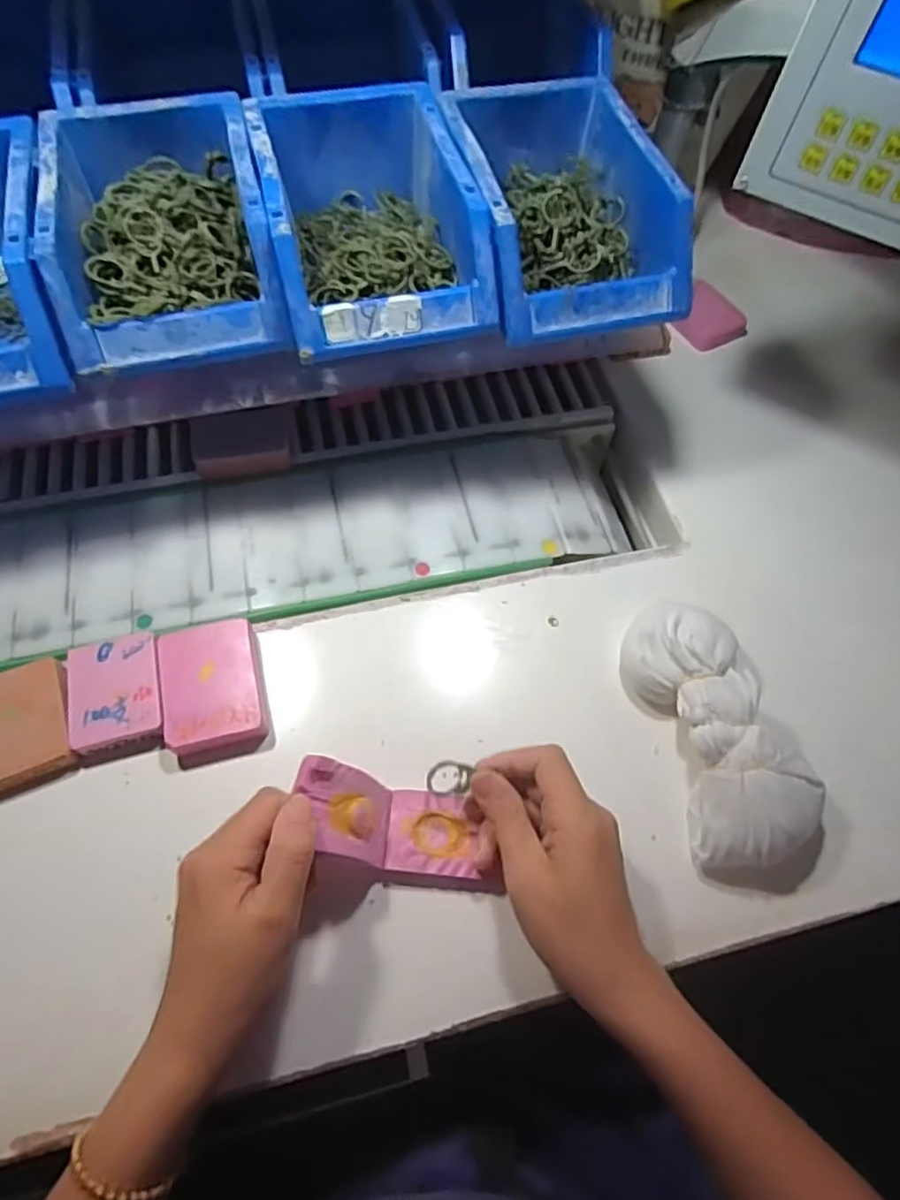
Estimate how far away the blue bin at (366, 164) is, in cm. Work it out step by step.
Edge pixels: (345, 90), (398, 351)
True size ≈ 16.7 cm
Apparent size = sqrt((398 - 345)^2 + (351 - 90)^2) = 266 px
Focal length ≈ 640 px
Depth = focal length * true size / apparent size = 640 * 16.7 / 266 = 40.2 cm
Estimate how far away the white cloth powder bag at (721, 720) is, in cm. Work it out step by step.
Edge pixels: (659, 604), (767, 873)
True size ≈ 17.9 cm
Apparent size = sqrt((767 - 659)^2 + (873 - 604)^2) = 290 px
Depth = focal length * true size / apparent size = 640 * 17.9 / 290 = 39.5 cm
